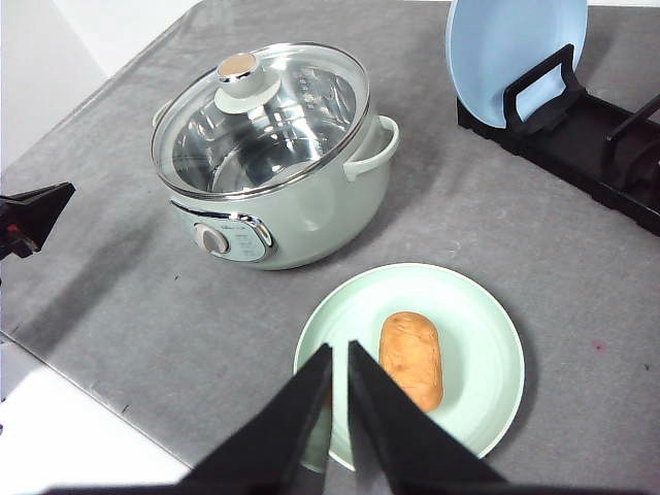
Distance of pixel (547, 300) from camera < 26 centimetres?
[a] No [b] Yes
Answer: [a] No
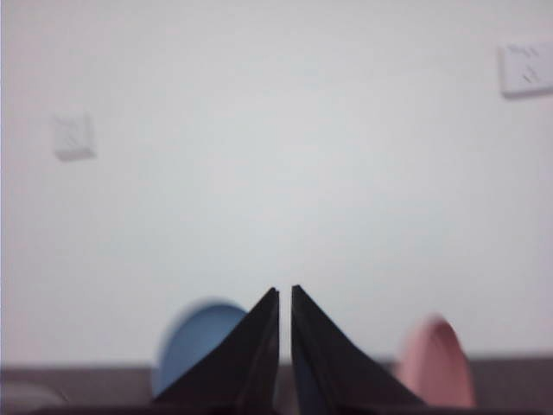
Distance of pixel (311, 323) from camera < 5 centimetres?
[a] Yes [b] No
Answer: [b] No
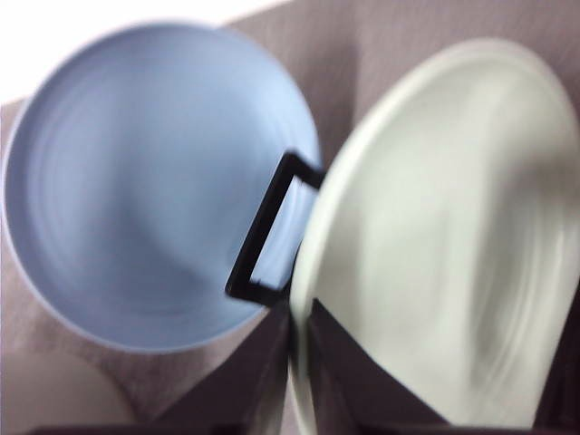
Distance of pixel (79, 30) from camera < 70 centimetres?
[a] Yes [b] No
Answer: [a] Yes
